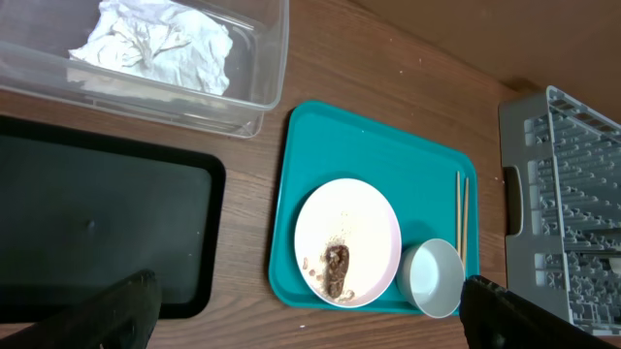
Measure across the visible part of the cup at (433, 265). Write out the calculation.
Real span: about 12.3 cm
Opposite edges: (423, 312), (439, 238)
Span in pixels = sqrt((439 - 423)^2 + (312 - 238)^2) = 76 px
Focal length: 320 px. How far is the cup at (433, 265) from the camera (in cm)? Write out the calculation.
Distance from the camera = focal length * real span / span in pixels = 320 * 12.3 / 76 = 51.8 cm
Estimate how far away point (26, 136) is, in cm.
33.3
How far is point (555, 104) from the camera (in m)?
0.705
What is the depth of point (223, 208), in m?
0.414
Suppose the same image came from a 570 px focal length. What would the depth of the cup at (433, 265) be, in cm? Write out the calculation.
Distance from the camera = focal length * real span / span in pixels = 570 * 12.3 / 76 = 92.2 cm
